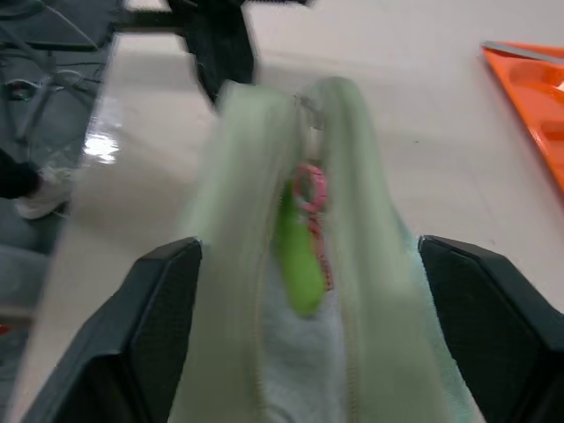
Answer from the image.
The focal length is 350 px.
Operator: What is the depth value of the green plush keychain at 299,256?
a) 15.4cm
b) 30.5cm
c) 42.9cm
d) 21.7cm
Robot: a)
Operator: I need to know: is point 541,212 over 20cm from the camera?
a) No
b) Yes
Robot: b)
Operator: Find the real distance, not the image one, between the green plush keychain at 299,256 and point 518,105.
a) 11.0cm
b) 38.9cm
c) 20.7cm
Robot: b)
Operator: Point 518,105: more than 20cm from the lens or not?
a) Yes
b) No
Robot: a)
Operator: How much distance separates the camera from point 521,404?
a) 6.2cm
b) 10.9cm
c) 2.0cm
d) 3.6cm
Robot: a)
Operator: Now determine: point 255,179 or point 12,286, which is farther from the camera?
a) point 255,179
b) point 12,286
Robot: b)
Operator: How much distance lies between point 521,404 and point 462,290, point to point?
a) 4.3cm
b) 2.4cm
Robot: b)
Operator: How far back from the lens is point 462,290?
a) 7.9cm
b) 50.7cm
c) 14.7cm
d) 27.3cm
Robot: a)
